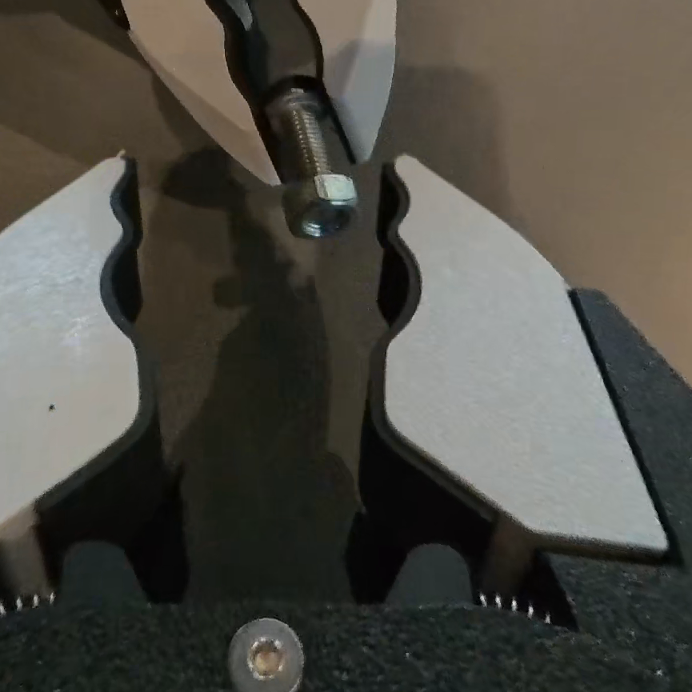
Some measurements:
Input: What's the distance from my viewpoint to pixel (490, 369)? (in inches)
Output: 3.3 inches.
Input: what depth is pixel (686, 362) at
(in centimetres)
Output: 16.5 centimetres.
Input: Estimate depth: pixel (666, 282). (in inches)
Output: 6.7 inches.
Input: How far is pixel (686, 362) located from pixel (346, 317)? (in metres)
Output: 0.079 metres.
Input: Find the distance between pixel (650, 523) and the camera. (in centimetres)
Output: 7.0 centimetres.
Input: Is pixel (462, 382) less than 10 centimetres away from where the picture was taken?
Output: Yes.
